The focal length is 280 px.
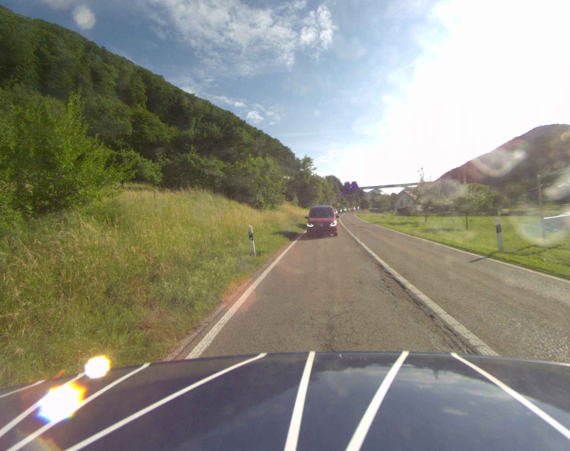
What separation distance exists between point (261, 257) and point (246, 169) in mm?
21885

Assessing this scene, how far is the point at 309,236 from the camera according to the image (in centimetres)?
1549

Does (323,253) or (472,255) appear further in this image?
(323,253)

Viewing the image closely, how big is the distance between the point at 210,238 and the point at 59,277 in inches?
240

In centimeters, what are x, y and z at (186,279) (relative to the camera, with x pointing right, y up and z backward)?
(-201, -111, -606)

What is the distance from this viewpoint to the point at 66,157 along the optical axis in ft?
26.5

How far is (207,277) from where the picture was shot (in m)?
6.50

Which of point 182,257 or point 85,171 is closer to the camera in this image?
point 182,257

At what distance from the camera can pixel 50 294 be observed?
455cm

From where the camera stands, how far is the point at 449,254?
28.6 ft

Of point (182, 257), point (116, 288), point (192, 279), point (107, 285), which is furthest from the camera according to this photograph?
point (182, 257)

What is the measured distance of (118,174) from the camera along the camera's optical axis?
946 centimetres

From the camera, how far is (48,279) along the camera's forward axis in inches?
182

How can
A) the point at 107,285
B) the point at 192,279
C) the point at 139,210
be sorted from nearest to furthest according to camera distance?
the point at 107,285 < the point at 192,279 < the point at 139,210

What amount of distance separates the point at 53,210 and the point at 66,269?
4408 millimetres

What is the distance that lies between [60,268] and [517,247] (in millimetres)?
14900

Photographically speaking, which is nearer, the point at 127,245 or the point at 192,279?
the point at 192,279

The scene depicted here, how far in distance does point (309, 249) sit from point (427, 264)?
5112mm

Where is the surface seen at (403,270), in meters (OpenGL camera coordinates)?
(3.10, -1.16, -6.87)

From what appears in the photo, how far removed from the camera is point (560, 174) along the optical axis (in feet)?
35.5

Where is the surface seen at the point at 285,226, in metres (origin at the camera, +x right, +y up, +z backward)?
(0.22, -0.04, -23.13)

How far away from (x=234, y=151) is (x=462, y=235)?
7167cm

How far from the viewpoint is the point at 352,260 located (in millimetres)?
8591
